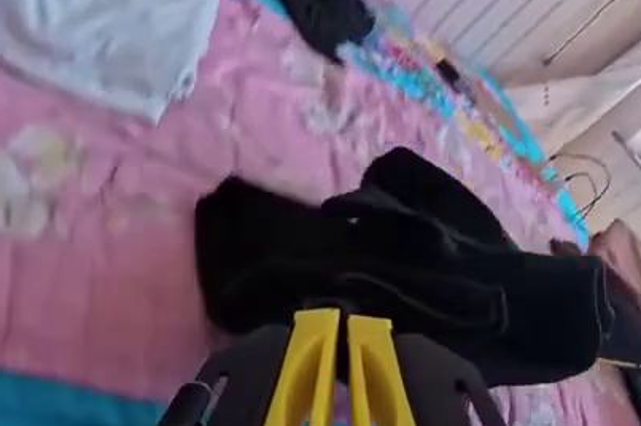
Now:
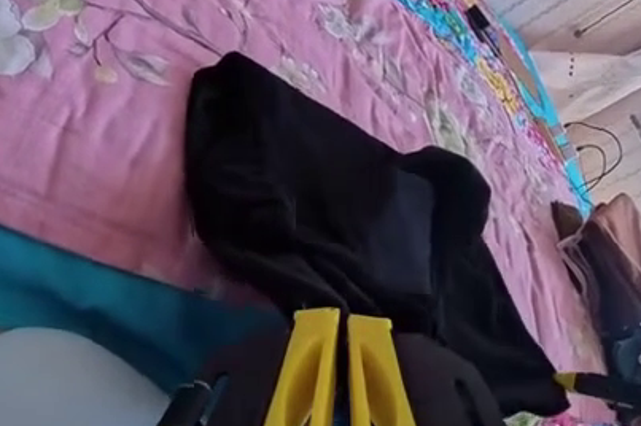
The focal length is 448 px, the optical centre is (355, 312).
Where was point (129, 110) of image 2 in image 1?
[145, 252]
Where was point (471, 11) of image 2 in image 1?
[441, 65]
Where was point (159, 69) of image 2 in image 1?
[165, 206]
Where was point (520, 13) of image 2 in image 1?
[489, 53]
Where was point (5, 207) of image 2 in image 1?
[50, 362]
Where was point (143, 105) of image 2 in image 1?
[157, 245]
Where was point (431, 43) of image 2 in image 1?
[410, 111]
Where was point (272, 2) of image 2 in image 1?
[256, 111]
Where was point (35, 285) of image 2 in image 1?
[87, 425]
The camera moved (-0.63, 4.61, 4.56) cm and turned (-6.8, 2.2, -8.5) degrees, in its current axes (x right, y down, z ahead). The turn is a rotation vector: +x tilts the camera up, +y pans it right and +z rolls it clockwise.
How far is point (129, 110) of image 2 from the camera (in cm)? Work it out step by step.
Match in image 1: (145, 252)
Lens distortion: too large to triangulate
Estimated depth ~ 36.2 cm
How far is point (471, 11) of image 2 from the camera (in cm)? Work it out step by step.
Match in image 1: (441, 65)
Lens distortion: too large to triangulate
Estimated depth ~ 157.0 cm
